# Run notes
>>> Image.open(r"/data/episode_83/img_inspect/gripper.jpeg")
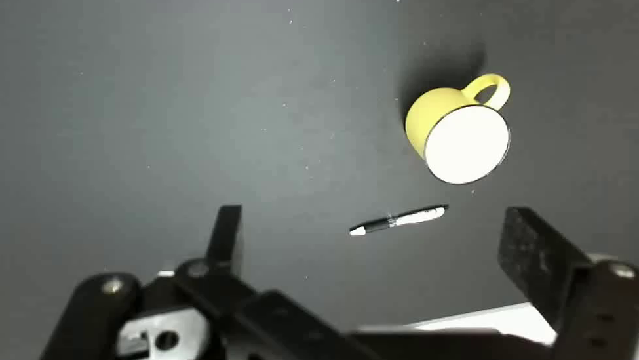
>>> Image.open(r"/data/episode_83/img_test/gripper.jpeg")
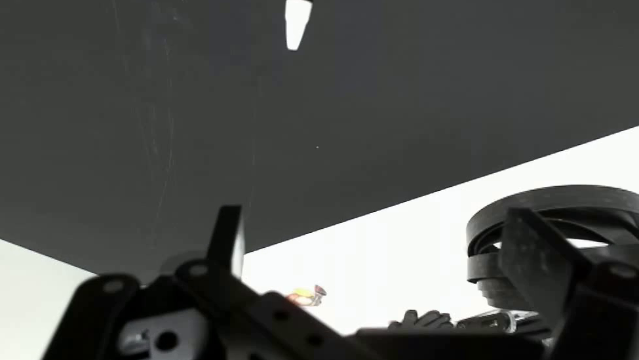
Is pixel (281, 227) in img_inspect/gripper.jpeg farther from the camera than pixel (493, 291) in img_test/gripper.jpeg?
Yes.

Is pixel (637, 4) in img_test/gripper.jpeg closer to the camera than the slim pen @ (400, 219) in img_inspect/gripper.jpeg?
Yes.

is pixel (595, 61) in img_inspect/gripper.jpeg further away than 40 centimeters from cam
Yes.

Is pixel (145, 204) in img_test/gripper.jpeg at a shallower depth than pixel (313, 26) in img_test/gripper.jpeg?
No.

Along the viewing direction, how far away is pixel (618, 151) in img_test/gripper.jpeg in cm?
45.1

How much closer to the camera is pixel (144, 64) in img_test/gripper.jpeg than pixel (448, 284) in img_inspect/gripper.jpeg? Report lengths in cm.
37.7

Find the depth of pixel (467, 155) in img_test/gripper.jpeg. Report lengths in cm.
44.8

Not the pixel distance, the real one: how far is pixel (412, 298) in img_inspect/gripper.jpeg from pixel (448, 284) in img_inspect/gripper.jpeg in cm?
5.9

